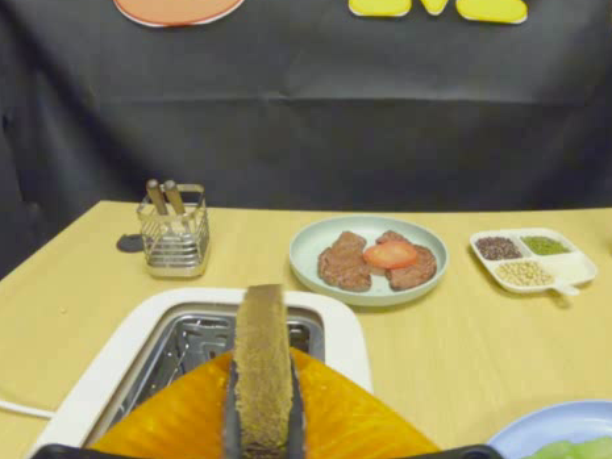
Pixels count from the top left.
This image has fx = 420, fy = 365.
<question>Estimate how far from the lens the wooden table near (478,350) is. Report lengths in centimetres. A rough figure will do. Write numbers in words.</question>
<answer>thirty-nine centimetres</answer>
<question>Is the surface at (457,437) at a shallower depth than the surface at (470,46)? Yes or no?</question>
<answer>yes</answer>
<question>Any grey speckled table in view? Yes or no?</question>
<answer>no</answer>
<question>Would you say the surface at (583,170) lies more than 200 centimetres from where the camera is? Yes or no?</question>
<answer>no</answer>
